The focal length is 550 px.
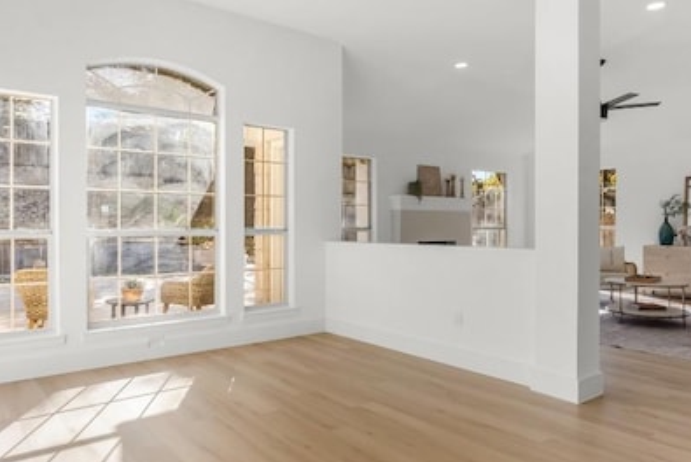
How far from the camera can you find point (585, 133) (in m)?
3.74

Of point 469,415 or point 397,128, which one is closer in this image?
point 469,415

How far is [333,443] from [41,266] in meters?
2.78

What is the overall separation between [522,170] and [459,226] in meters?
2.46

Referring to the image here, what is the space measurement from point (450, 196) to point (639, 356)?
529 centimetres

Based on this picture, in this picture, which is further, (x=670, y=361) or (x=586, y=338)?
(x=670, y=361)

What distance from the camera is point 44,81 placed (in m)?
4.15

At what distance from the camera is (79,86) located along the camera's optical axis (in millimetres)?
4324

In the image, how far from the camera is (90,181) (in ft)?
14.7

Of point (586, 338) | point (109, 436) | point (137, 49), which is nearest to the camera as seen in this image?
point (109, 436)

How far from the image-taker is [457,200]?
9879mm

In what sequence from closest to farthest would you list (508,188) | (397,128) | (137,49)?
(137,49)
(397,128)
(508,188)

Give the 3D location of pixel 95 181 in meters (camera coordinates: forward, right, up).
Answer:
(4.52, -2.11, 0.42)

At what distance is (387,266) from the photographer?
5284 mm

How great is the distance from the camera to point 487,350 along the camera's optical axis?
4.39 m

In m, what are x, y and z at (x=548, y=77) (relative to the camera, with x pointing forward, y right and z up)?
(3.87, 1.39, 1.06)

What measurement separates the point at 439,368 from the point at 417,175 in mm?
5382

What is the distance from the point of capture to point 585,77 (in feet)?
12.3

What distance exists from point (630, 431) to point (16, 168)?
4575mm

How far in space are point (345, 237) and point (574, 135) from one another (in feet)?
16.8

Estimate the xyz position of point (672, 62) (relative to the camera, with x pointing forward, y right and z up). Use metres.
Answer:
(7.08, 4.07, 2.11)

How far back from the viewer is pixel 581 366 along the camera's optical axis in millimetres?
3775

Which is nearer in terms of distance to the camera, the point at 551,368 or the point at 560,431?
the point at 560,431
